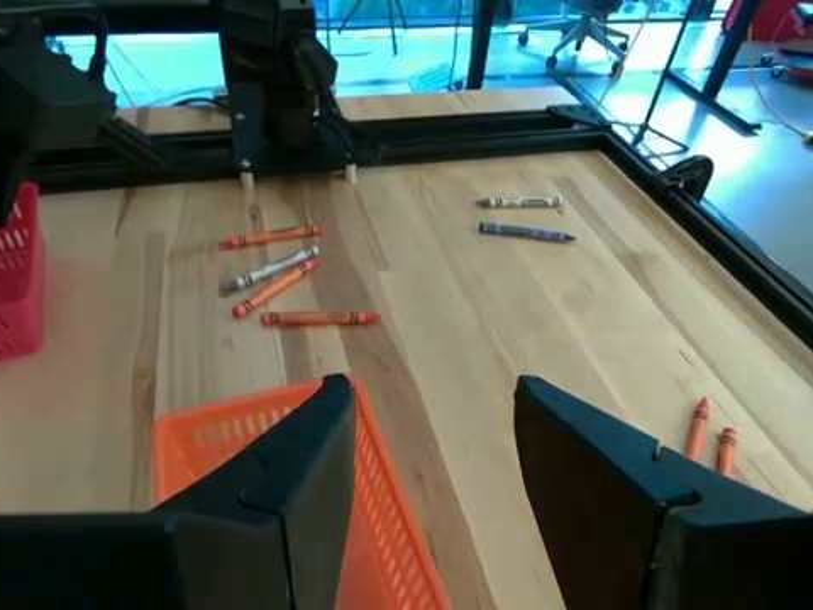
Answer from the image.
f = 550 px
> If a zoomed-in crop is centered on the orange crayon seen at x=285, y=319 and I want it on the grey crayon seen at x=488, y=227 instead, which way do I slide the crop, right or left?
right
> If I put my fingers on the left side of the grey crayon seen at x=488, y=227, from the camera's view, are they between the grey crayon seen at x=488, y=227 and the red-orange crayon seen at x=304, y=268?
yes
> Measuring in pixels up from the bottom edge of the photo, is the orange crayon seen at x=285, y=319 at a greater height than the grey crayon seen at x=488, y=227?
no
